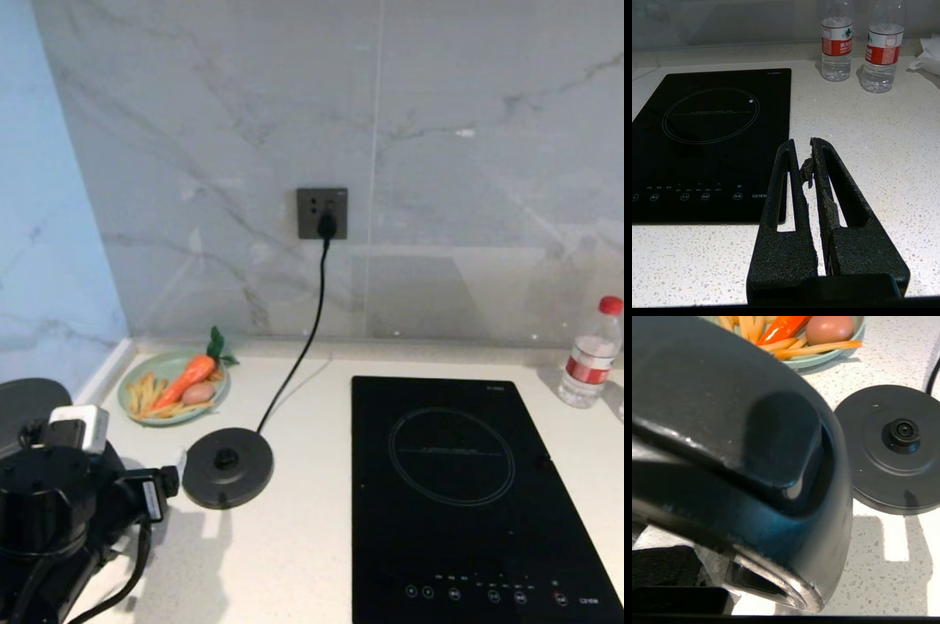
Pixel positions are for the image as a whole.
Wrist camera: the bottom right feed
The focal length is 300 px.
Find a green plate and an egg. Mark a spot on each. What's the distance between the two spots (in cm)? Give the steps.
Green plate: at (830, 356), depth ≈ 32.6 cm
Egg: at (829, 326), depth ≈ 33.0 cm
Offset across the image ≈ 3.4 cm
Depth offset = 33.0 - 32.6 = 0.4 cm
Distance = sqrt(offset across the image^2 + depth offset^2) = sqrt(3.4^2 + 0.4^2) = 3.4 cm
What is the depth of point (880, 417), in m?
0.294
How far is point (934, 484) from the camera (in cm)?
26.8
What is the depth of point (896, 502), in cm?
25.8
